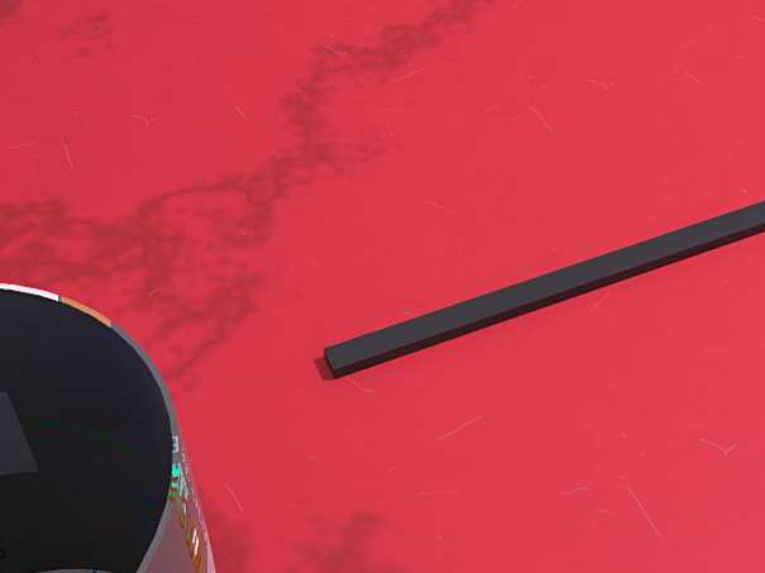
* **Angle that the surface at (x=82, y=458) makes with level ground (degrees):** 87 degrees
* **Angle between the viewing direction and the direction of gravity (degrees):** 44 degrees
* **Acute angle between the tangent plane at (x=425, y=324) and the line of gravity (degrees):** 90 degrees
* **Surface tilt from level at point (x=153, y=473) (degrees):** 88 degrees
